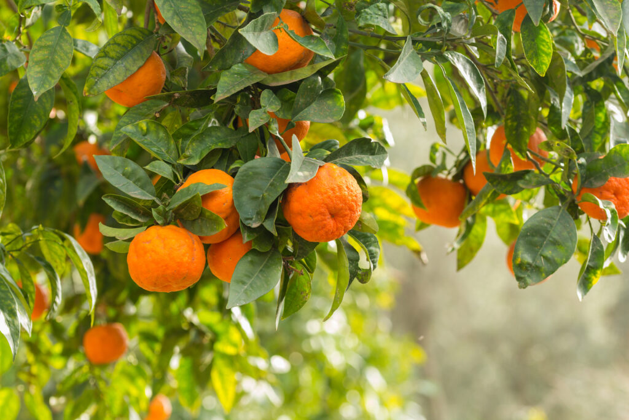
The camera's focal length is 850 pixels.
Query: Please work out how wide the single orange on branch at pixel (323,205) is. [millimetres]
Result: Just about 66 mm.
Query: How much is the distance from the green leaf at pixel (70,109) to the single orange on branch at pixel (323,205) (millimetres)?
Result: Around 361 mm, point to point.
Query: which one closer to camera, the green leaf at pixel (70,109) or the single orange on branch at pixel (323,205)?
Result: The nearer one is the single orange on branch.
